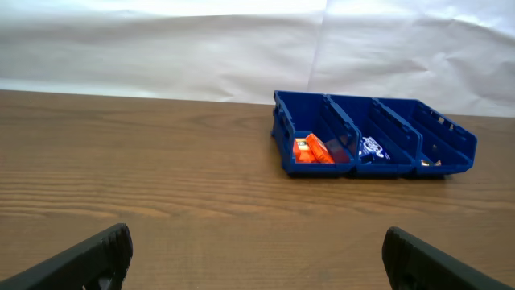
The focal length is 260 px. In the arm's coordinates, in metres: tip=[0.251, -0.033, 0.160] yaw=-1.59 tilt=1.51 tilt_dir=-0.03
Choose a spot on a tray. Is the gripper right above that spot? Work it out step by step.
Tray: pixel (322, 109)
Where the gripper would land: below the image
Error right in the image: about 0.116 m
Error up in the image: about 0.392 m
Image right, in the arm's axes = (cos(yaw), sin(yaw)) = (cos(-1.59), sin(-1.59)) = (-0.019, -1.000)
Image up, in the arm's axes = (-sin(yaw), cos(yaw)) = (1.000, -0.019)
Move = error right * image right + error up * image up = 0.116 * (-0.019, -1.000) + 0.392 * (1.000, -0.019) = (0.390, -0.123) m
Target = tip + move = (0.251, -0.033) + (0.390, -0.123) = (0.641, -0.156) m
Distance to move = sqrt(0.390^2 + (-0.123)^2) = 0.409 m
Lined up (within 0.02 m)? 0.409 >= 0.02, so no
